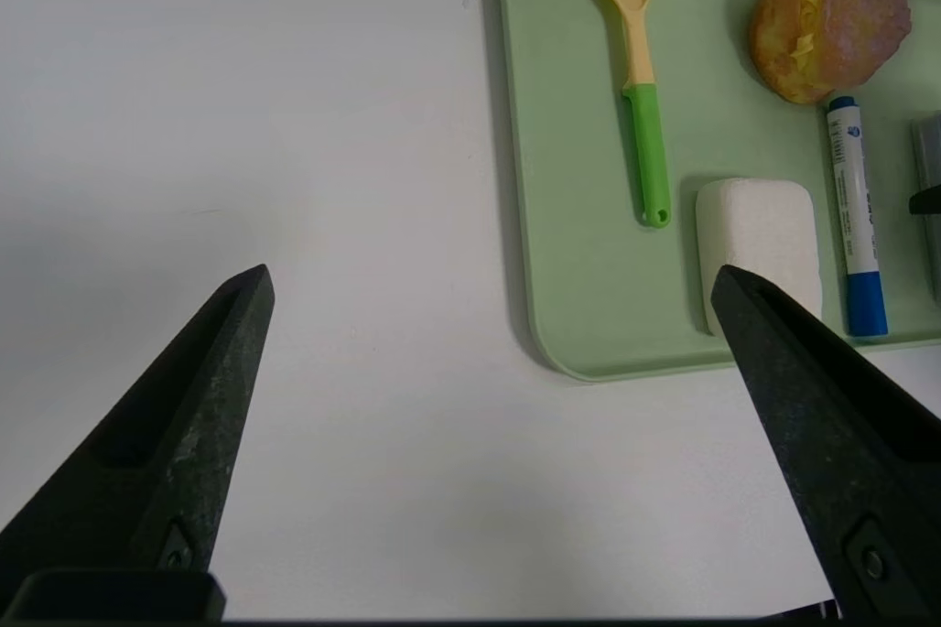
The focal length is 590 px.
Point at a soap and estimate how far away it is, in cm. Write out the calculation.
Position in the image: (756, 211)
Edges: (699, 260), (817, 248)
Size in the image = sqrt((817 - 699)^2 + (260 - 248)^2) = 119 px
True size: about 6.4 cm
Distance = focal length * true size / size in the image = 590 * 6.4 / 119 = 31.7 cm
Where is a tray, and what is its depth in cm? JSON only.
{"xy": [613, 277], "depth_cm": 31.6}
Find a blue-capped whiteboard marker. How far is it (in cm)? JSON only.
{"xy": [866, 294], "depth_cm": 34.6}
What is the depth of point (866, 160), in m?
0.37
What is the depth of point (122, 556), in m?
0.06
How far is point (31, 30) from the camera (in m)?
0.25
